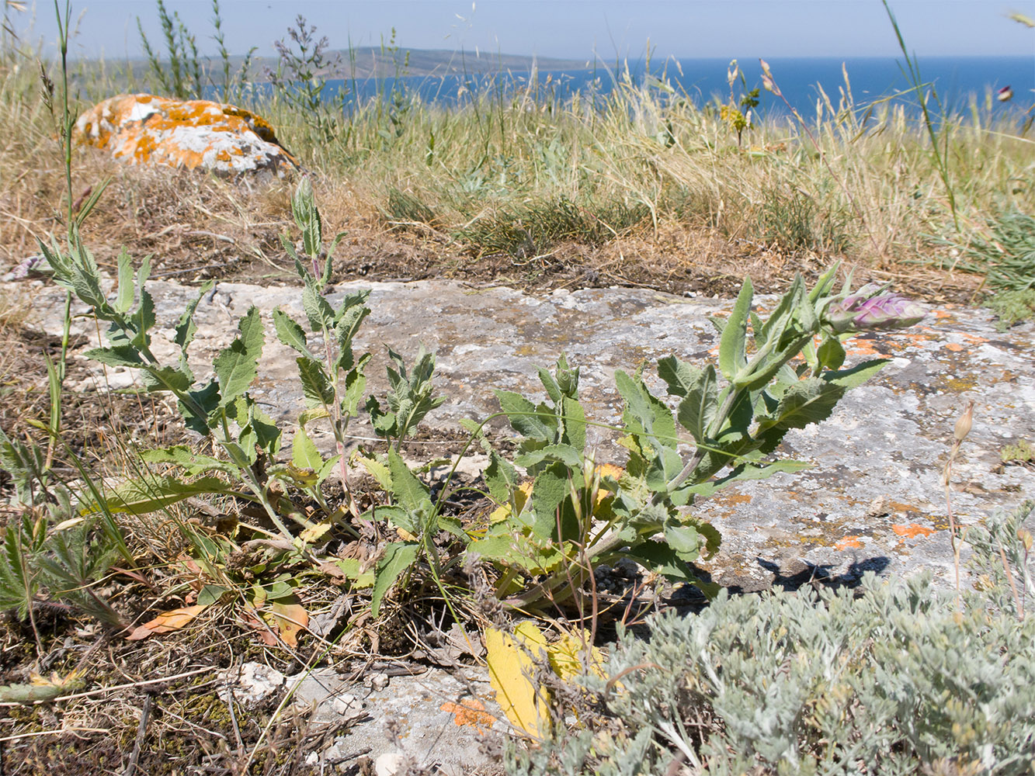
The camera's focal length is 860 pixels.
Prompt: How much distance separates the camera from the rock with orange lichen located at [184, 133] in meters?
Response: 1.450 m

Prompt: How much distance separates the camera from the rosette of leaves located at [659, 439] in meters?
Response: 0.426 m

Prompt: How much distance separates the camera from the green leaf located at [156, 493] in meters?
Response: 0.494 m

Prompt: How much distance separates the camera from the dry stalk located at [948, 490] in meters?
Response: 0.466 m

